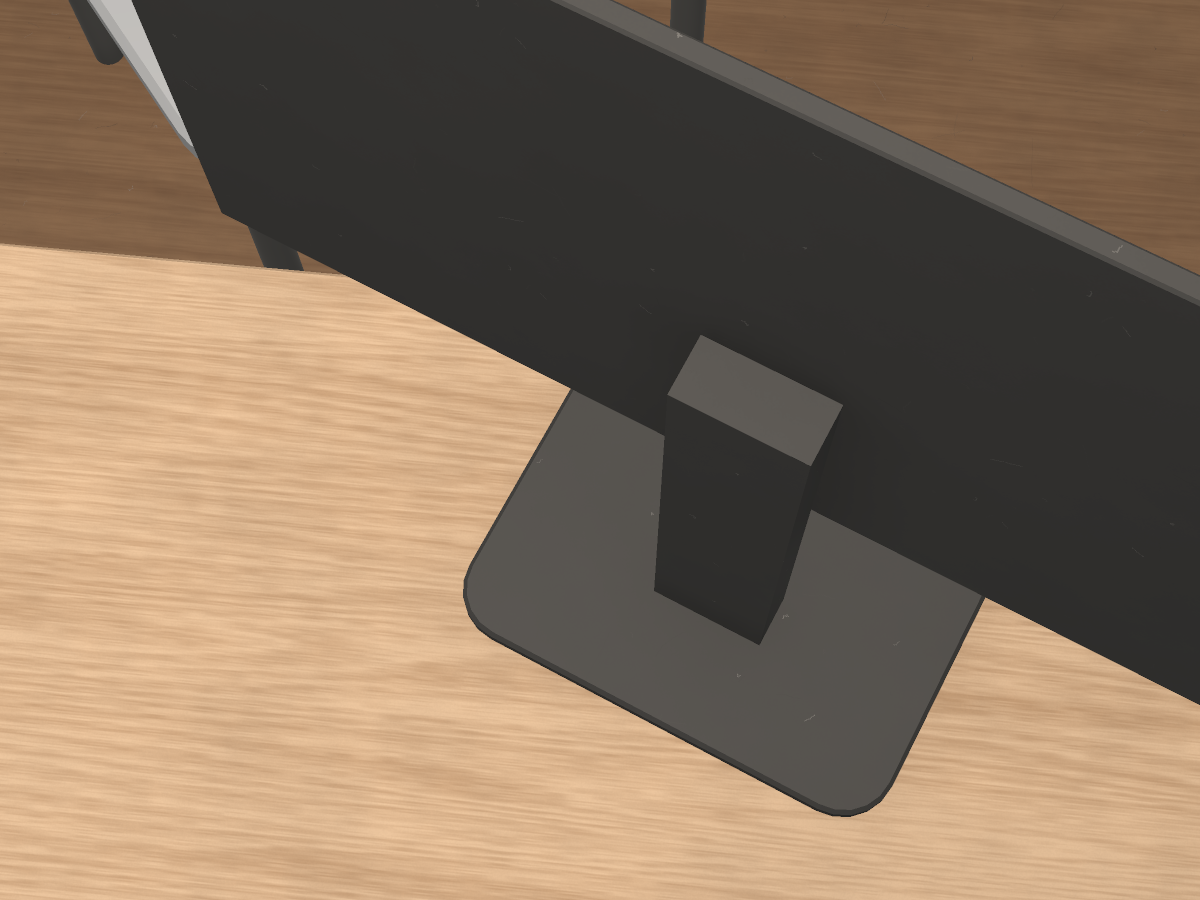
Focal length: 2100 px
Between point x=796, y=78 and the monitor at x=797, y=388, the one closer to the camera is the monitor at x=797, y=388.
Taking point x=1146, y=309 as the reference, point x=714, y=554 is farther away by 12 inches.
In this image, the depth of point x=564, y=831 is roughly 37 inches.
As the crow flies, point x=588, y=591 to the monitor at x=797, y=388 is 11 inches.
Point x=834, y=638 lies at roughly 38 inches from the camera.
